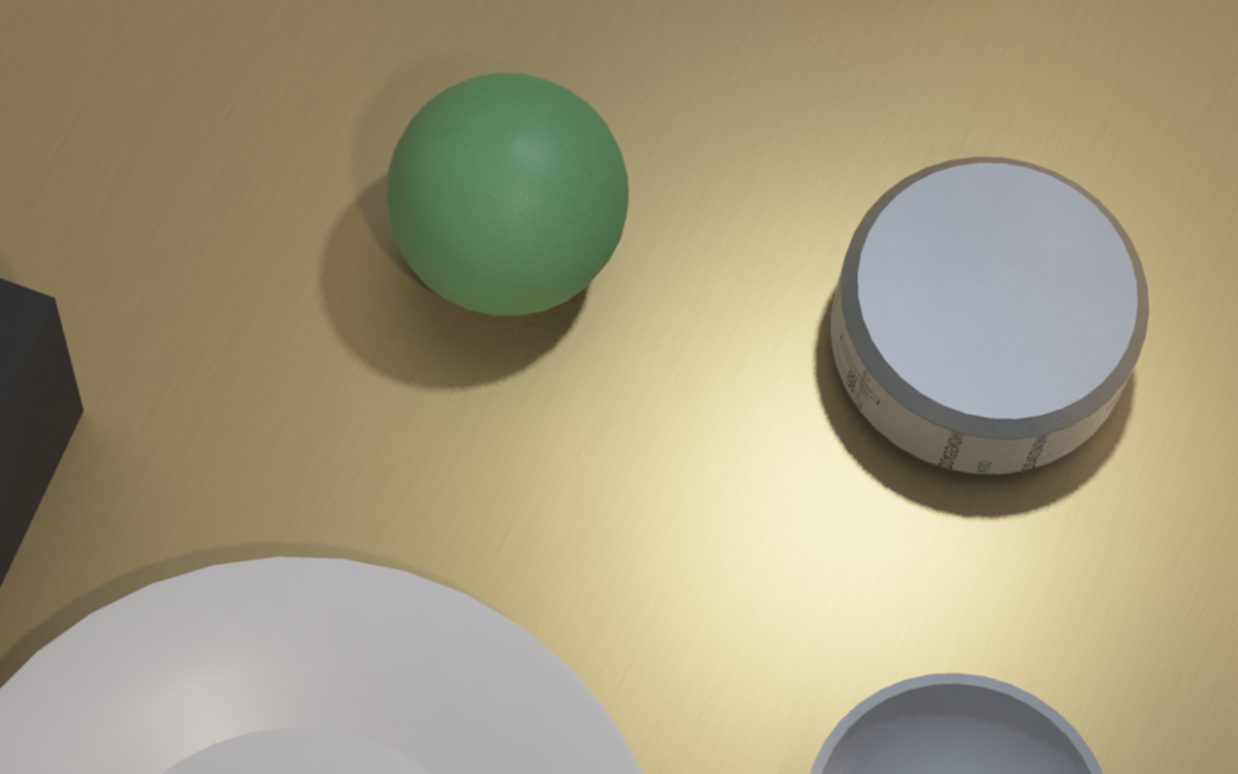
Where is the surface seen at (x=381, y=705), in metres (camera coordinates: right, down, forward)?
(-0.063, 0.084, 0.864)

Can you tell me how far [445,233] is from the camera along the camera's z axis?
87.0 cm

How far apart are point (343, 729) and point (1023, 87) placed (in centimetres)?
27.7

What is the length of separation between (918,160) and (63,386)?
0.837 ft

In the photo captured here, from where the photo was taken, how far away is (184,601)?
2.828 feet

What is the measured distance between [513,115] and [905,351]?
0.406 feet

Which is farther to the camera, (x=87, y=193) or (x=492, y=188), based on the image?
(x=87, y=193)

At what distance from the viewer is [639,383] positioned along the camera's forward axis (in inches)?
35.94

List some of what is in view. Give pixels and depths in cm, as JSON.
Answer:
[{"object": "ball", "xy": [507, 193], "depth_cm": 86.3}]

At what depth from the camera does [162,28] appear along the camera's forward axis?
3.113 ft

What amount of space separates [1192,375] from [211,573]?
28.1 centimetres

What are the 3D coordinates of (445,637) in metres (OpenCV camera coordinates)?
(-0.046, 0.066, 0.864)

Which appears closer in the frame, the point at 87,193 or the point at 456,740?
the point at 456,740

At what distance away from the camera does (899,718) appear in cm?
86.6

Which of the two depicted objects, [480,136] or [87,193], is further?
[87,193]

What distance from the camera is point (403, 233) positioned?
2.894 ft

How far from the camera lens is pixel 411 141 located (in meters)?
0.879

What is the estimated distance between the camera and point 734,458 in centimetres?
90.6
